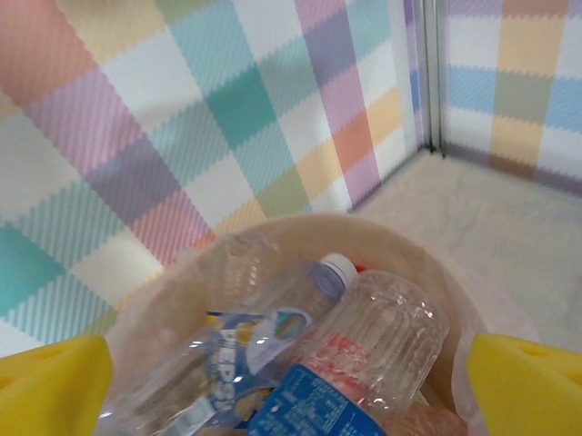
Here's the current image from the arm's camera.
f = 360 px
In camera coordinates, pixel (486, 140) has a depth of 712 mm.
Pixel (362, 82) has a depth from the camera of 615 mm.
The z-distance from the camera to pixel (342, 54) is 564 mm.
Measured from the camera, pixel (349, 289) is 255 mm away.
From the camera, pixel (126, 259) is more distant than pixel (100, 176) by 63 mm.
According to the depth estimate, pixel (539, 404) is 68 mm from the camera.
